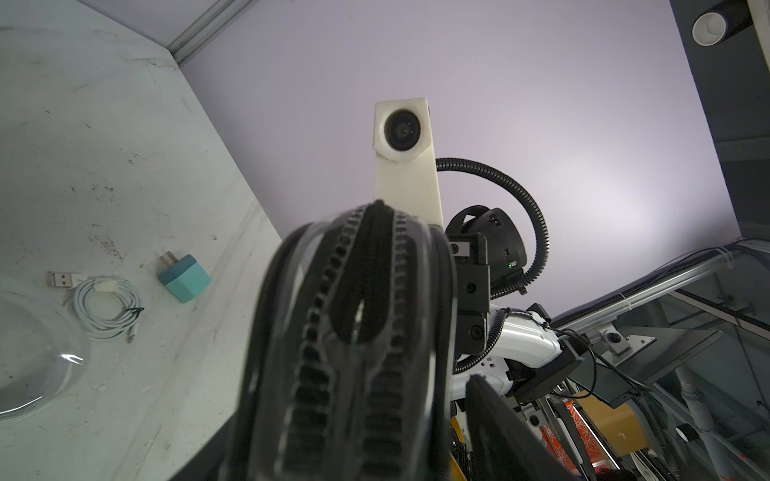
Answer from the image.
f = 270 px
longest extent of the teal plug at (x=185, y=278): 73 mm
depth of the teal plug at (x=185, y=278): 342 mm
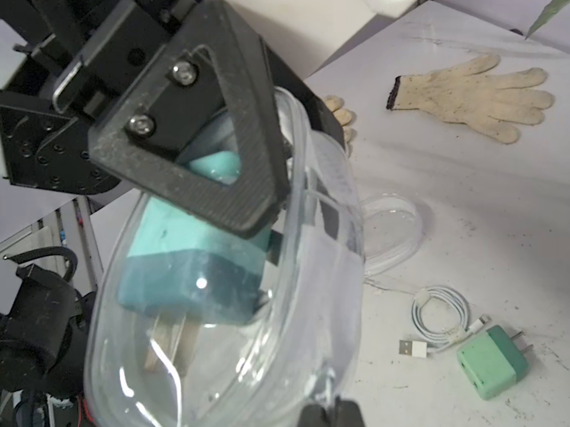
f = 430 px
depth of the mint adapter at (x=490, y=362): 368 mm
